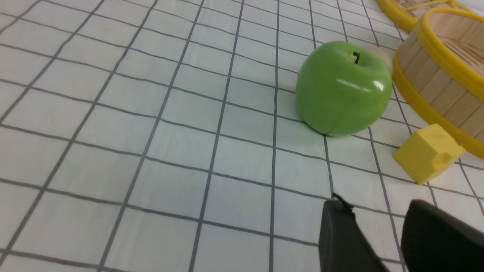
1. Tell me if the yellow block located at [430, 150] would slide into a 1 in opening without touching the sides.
No.
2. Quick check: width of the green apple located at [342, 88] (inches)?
3.0 in.
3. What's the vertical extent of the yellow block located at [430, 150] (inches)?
1.5 in.
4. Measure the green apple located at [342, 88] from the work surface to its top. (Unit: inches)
2.7 in.
